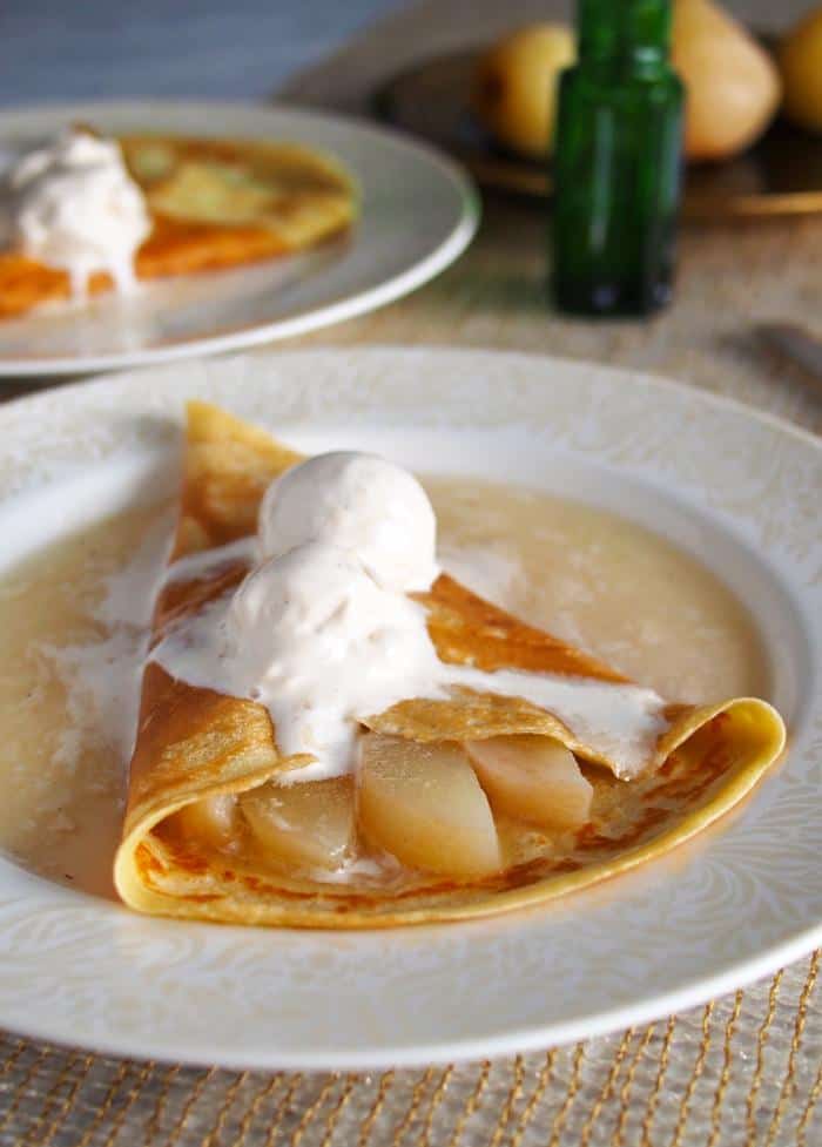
the dessert on plate at 383,716 measured width = 15.6 centimeters
more distant of the yellow pear at 523,86 / the pale pear slice at 425,807 = the yellow pear
the scoop of ice cream at 322,649 span across = 5.7 centimeters
